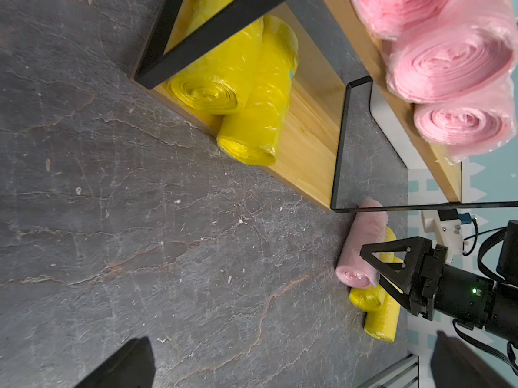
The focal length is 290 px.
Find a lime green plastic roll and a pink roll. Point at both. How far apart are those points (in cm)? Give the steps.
Lime green plastic roll: pixel (251, 129), depth ≈ 25.0 cm
Pink roll: pixel (355, 273), depth ≈ 41.0 cm
Difference in the image plane ≈ 20.2 cm
Depth difference = 41.0 - 25.0 = 16.0 cm
Straight-line distance = √(difference in the image plane² + depth difference²) = √(20.2² + 16.0²) = 25.8 cm
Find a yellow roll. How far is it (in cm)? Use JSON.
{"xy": [213, 85], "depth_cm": 21.8}
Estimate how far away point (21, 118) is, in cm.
17.1
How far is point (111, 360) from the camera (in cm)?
8.3
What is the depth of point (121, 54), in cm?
21.7
